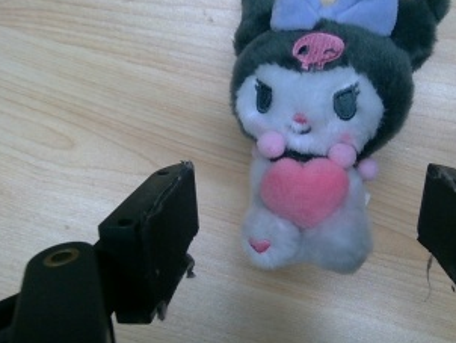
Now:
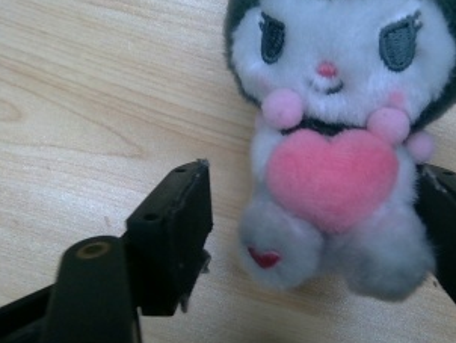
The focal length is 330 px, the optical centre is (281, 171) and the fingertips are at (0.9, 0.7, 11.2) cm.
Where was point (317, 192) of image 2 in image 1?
[293, 200]
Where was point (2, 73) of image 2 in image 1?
[60, 113]
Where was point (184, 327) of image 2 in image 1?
[195, 308]
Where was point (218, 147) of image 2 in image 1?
[223, 168]
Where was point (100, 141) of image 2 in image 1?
[133, 164]
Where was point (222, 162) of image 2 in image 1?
[226, 179]
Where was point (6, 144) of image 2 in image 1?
[62, 166]
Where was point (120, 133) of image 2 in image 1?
[148, 158]
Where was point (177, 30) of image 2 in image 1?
[192, 81]
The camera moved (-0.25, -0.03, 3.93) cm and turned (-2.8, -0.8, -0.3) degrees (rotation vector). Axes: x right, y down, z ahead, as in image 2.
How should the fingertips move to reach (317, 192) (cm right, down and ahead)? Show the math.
Match in image 1: (293, 200)
Lens distortion: small
With the camera's turn undone = (293, 200) rotated by (2.8, 0.8, 0.3) degrees = (297, 184)
Parallax in x = 297 − 317 = -20 px
Pixels from centre = 297 − 281 = 16 px
Depth = (focal length × move right − pixels from centre × move ahead) ÷ parallax = (330 × (-0.25) − 16 × 3.93) ÷ (-20) = (-82.5 − 62.88) ÷ (-20) = -145.38 ÷ (-20) = 7.3 cm
Right of the camera = (x − centre x) × depth ÷ focal length = (317 − 281) × 7.3 ÷ 330 = 0.8 cm
Down from the camera = (y − centre y) × depth ÷ focal length = (192 − 171) × 7.3 ÷ 330 = 0.5 cm
From the fingertips = (right, down, depth) − fingertips = (0.8, 0.5, 7.3) − (0.9, 0.7, 11.2) = (-0.1, -0.2, -3.9) cm
Between the fingers? maybe
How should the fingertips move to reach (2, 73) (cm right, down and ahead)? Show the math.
Match in image 1: (60, 113)
Lens distortion: small
With the camera's turn undone = (60, 113) rotated by (2.8, 0.8, 0.3) degrees = (65, 96)
Parallax in x = 65 − 2 = 63 px
Pixels from centre = 65 − 281 = -216 px
Depth = (focal length × move right − pixels from centre × move ahead) ÷ parallax = (330 × (-0.25) − (-216) × 3.93) ÷ 63 = (-82.5 − (-848.88)) ÷ 63 = 766.38 ÷ 63 = 12.2 cm
Right of the camera ≈ -10.5 cm
Down from the camera ≈ -3.7 cm
From the fingertips = (right, down, depth) − fingertips = (-10.5, -3.7, 12.2) − (0.9, 0.7, 11.2) = (-11.4, -4.4, 1.0) cm
Between the fingers? no
